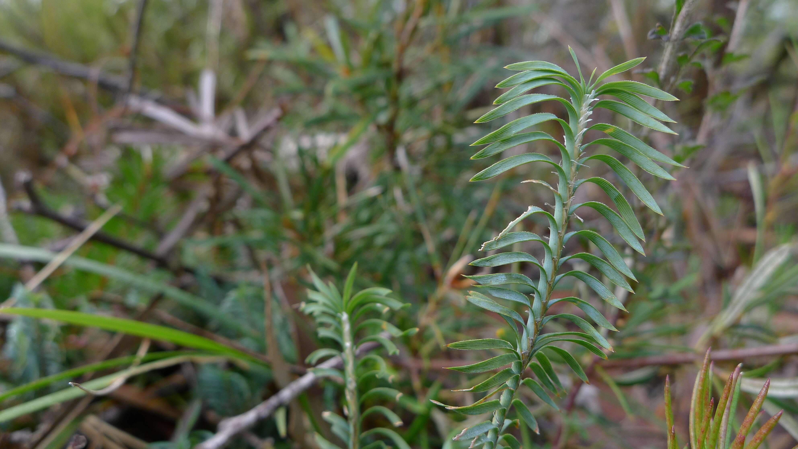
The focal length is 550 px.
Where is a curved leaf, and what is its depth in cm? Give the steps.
Pixel: (634, 143)
Edges: (596, 123), (683, 166)
Span in the image = sqrt((683 - 596)**2 + (166 - 123)**2) = 97 px
Real span ~ 2.7 cm
Distance = focal length * real span / span in the image = 550 * 2.7 / 97 = 15.3 cm
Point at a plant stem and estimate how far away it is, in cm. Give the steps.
Pixel: (550, 285)
Edges: (492, 448), (593, 96)
Span in the image = sqrt((593 - 492)**2 + (448 - 96)**2) = 366 px
Real span ~ 10.7 cm
Distance = focal length * real span / span in the image = 550 * 10.7 / 366 = 16.1 cm
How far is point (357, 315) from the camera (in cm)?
19.7
